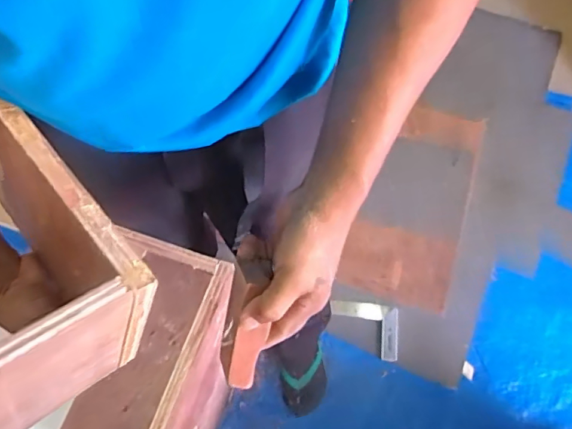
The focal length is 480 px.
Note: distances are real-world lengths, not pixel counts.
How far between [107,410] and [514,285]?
1.155 m

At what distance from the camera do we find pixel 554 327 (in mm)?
1246

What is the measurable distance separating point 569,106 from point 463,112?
31.4 centimetres

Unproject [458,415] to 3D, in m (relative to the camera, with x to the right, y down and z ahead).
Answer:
(0.397, 0.466, 1.127)

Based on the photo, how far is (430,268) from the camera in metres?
1.276

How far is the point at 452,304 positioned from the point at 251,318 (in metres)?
0.962

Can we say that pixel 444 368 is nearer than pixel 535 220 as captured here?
Yes

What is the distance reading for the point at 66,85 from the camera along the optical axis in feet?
0.928

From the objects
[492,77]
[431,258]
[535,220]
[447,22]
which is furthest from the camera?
[492,77]

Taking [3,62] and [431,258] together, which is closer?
[3,62]

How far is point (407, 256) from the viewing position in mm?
1291

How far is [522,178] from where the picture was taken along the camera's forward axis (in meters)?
1.507

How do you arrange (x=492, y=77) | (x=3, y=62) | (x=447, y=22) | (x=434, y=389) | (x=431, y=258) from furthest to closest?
(x=492, y=77)
(x=431, y=258)
(x=434, y=389)
(x=447, y=22)
(x=3, y=62)

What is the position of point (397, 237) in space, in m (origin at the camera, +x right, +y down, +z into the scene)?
(0.297, 0.063, 1.311)

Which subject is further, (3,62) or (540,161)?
(540,161)

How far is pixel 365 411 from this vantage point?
3.704ft

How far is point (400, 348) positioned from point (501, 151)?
782mm

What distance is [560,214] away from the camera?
4.532 feet

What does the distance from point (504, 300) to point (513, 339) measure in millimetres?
128

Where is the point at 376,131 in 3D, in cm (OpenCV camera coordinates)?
(6.7, -6.2, 36.6)

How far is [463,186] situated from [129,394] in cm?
108.6

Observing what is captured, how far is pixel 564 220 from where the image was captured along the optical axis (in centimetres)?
136.7

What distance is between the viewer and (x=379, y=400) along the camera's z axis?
114.4 centimetres
